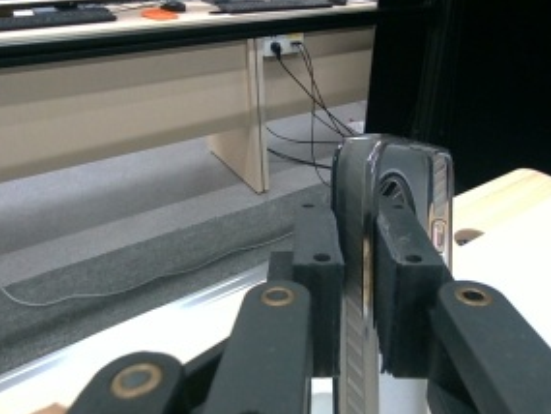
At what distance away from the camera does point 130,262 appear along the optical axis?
1.582 metres

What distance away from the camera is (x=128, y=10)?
61.28 inches

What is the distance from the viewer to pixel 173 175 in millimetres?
2140

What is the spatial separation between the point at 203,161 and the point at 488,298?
2233mm

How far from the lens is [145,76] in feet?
4.859

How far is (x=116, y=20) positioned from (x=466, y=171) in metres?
1.309

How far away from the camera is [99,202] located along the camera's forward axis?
1945 millimetres

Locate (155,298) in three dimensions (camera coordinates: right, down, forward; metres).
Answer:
(-0.389, 0.302, 1.423)

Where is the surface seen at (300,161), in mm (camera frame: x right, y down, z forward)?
(136, -237, 2187)

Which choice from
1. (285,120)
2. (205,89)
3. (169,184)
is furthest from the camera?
(285,120)

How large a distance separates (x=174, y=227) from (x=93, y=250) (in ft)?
1.004

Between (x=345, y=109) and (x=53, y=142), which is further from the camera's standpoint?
(x=345, y=109)

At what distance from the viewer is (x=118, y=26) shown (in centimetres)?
133.6

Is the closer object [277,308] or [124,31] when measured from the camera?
[277,308]

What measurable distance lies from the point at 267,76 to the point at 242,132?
11.80 inches

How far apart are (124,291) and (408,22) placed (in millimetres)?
1303

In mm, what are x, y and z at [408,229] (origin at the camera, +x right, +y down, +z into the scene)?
(29, 5, 89)

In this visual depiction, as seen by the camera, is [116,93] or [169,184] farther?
[169,184]

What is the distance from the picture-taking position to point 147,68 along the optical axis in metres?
1.471

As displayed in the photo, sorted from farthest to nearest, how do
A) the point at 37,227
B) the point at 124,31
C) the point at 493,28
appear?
the point at 37,227, the point at 493,28, the point at 124,31

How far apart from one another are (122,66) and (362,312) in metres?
1.515

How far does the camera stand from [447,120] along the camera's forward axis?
146.5 centimetres

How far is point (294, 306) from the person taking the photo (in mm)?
69
